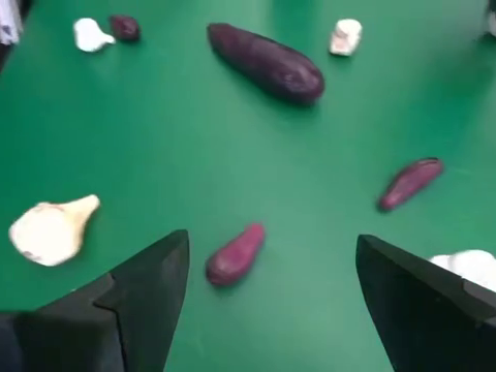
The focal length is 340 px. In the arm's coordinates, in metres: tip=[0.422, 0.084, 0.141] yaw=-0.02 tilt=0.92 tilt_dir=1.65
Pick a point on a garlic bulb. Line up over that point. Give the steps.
Garlic bulb: pixel (48, 230)
Where the gripper would land: (287, 322)
Error right in the picture ~ -0.162 m
Error up in the picture ~ 0.055 m
Picture right, in the arm's axes = (cos(yaw), sin(yaw)) = (cos(-0.02), sin(-0.02)) = (1.000, -0.020)
Picture up, in the arm's axes = (-sin(yaw), cos(yaw)) = (0.020, 1.000)
Move = error right * picture right + error up * picture up = -0.162 * (1.000, -0.020) + 0.055 * (0.020, 1.000) = (-0.161, 0.058) m
Target = tip + move = (0.422, 0.084) + (-0.161, 0.058) = (0.261, 0.142) m
Length of the move = sqrt((-0.161)**2 + 0.058**2) = 0.171 m
Lined up before moving (within 0.02 m)? 0.171 >= 0.02, so no
